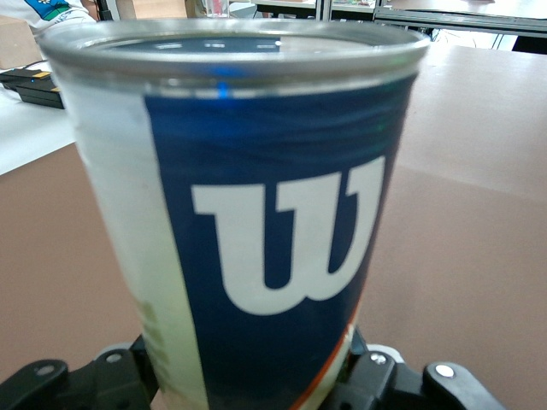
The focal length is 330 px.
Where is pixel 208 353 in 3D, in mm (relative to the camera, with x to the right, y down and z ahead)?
(-18, 38, 86)

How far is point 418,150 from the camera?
0.463m

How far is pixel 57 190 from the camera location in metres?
0.385

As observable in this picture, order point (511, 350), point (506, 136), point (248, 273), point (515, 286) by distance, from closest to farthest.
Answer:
point (248, 273)
point (511, 350)
point (515, 286)
point (506, 136)

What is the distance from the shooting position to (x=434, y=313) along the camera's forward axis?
25.5 centimetres

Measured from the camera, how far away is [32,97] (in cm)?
60.4

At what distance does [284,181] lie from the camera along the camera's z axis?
0.212 ft

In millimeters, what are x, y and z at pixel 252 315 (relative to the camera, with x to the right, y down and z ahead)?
(-6, 26, 79)

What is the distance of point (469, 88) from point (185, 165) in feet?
2.568

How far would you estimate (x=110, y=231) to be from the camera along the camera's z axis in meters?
0.082

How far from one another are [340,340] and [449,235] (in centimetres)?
27.4

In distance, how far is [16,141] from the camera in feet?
1.584

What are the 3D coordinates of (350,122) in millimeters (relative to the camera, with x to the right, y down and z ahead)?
(14, -16, 63)

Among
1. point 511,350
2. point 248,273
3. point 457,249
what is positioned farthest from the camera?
point 457,249

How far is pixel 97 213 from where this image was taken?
352mm

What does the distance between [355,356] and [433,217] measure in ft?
0.894

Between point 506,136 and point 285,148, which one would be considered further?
point 506,136

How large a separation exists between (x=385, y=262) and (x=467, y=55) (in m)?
0.878

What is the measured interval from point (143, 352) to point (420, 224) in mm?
297

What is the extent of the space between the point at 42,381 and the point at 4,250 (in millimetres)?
281

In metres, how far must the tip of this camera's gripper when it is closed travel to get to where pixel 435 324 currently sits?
0.156

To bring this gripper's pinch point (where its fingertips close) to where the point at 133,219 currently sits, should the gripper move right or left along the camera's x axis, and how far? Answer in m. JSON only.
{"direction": "left", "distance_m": 0.020}

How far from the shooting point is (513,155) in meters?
0.452

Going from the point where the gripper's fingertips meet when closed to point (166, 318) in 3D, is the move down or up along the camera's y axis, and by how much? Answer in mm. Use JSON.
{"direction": "up", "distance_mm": 34}

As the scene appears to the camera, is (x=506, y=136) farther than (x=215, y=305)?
Yes

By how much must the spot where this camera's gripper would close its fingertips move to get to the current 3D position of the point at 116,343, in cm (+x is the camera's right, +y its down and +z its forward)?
(-10.4, 3.4, 7.1)

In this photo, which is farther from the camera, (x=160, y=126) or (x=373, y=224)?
(x=373, y=224)
